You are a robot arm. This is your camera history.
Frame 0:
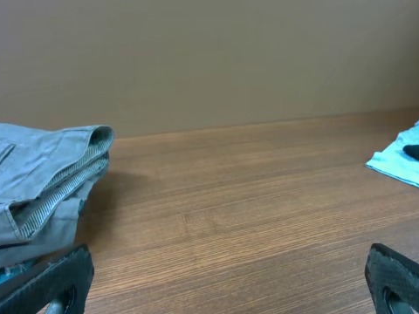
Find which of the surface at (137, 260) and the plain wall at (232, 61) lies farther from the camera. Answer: plain wall at (232, 61)
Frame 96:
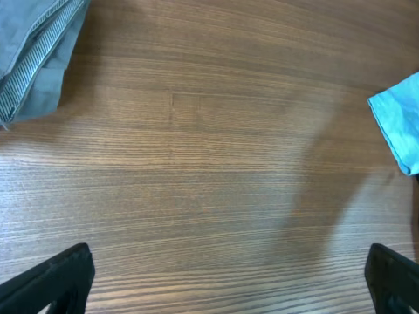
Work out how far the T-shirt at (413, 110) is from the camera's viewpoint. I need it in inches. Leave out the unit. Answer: 19.6
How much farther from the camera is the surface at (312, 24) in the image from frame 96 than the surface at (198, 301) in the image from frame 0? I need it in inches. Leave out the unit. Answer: 7.9
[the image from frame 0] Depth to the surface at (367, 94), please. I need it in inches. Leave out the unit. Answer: 28.8
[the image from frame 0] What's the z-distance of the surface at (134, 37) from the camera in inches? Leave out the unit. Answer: 20.7
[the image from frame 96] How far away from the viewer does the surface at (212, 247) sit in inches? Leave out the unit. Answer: 13.8
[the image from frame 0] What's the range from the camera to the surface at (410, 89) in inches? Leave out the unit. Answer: 30.1
